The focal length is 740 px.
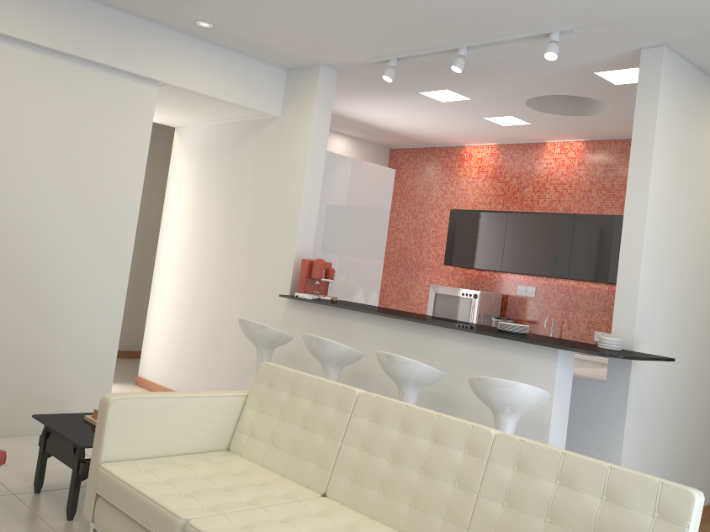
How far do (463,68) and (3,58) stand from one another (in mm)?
3388

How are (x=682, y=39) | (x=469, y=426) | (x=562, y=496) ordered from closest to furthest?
(x=562, y=496) < (x=469, y=426) < (x=682, y=39)

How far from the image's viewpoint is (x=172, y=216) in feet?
25.5

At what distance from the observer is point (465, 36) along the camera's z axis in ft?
16.7

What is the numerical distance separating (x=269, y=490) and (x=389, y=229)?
6596 millimetres

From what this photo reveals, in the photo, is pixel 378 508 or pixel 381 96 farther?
pixel 381 96

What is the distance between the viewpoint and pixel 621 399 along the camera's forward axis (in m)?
4.75

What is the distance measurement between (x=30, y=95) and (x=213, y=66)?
1.49 metres

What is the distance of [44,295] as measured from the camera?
5411mm

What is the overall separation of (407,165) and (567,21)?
17.0 feet

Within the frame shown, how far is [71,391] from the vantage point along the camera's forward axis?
5624mm

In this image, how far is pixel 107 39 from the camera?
5450 mm

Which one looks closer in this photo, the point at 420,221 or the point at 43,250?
the point at 43,250

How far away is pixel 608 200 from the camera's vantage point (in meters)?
7.61

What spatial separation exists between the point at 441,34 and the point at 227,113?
2.45 meters

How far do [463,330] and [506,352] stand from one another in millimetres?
301

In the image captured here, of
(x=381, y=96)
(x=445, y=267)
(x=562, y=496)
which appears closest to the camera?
(x=562, y=496)

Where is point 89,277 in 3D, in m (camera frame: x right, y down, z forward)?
(-2.00, 0.09, 5.63)

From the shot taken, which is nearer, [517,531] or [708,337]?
[517,531]

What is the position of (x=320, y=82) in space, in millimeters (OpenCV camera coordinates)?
(-298, -1565, 6270)

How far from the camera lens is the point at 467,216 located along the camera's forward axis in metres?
8.46

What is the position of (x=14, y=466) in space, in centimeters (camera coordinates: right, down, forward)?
(-212, 124, 474)

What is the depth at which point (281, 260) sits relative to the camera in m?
6.37
